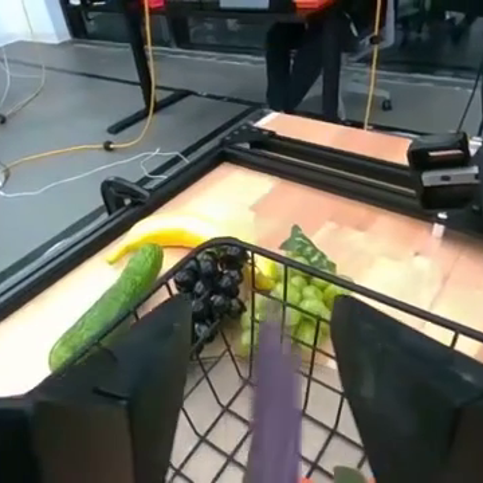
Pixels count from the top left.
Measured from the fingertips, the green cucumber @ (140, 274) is 361 mm away.
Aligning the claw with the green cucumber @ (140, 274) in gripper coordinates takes 95 mm to the left and 130 mm down.
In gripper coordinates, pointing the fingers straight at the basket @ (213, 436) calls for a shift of 16 mm to the left and 206 mm down.
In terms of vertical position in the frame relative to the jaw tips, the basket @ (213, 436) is further down.
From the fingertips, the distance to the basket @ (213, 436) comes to 271 mm.
